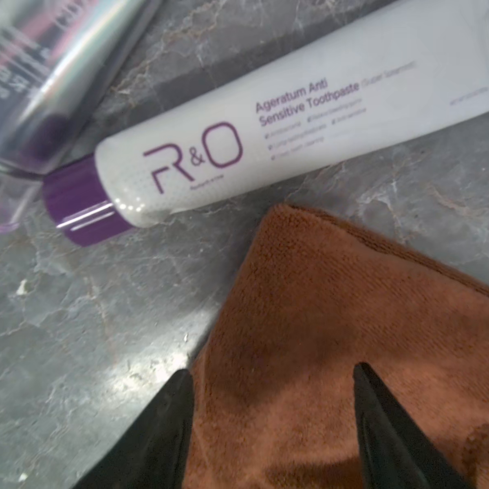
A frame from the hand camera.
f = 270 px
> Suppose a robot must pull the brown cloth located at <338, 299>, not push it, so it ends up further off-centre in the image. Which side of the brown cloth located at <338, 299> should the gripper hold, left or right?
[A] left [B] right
[B] right
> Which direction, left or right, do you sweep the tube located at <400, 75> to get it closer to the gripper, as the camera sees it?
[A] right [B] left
[B] left
